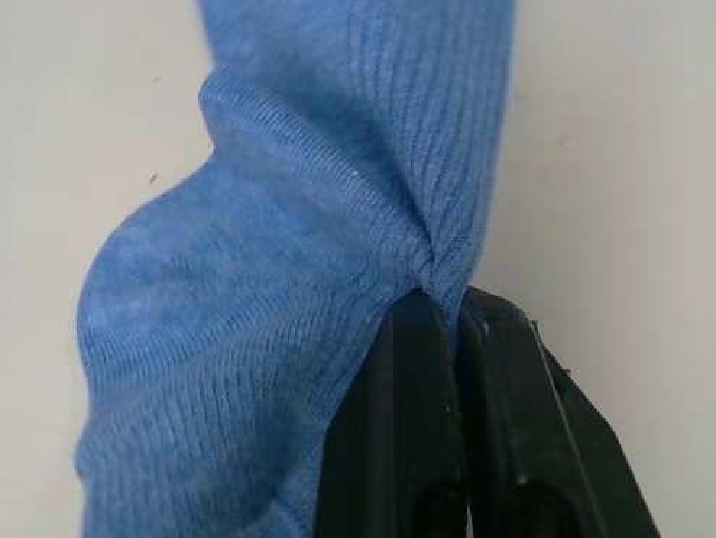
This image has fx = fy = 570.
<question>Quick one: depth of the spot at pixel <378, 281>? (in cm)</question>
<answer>About 9.3 cm from the camera.</answer>
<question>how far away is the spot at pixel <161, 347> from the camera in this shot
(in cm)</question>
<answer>10.0 cm, roughly.</answer>
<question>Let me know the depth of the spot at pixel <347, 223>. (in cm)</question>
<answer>Estimated at 9.4 cm.</answer>
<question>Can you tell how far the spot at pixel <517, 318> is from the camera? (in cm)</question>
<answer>About 7.6 cm.</answer>
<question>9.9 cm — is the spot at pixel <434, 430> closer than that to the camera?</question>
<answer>yep</answer>
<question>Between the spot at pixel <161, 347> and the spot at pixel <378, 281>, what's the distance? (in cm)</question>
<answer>Straight line: 3.9 cm.</answer>
